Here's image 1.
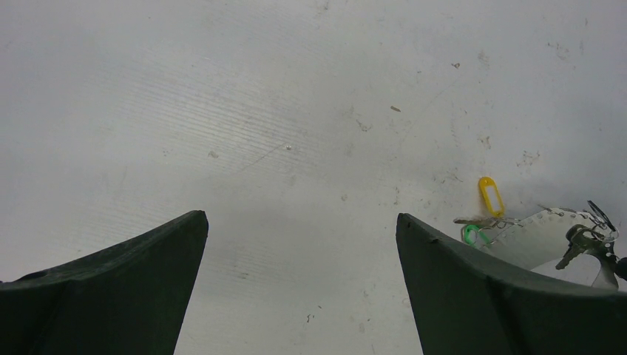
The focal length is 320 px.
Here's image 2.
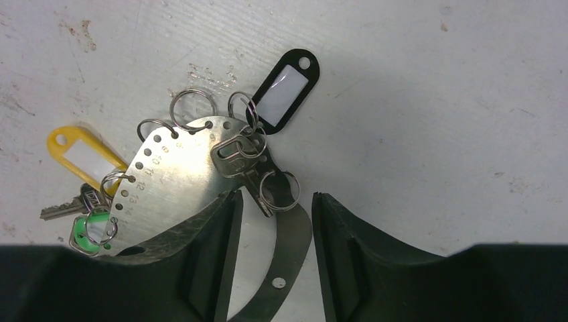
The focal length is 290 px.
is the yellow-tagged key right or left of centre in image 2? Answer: Left
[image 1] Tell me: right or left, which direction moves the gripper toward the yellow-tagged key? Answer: Right
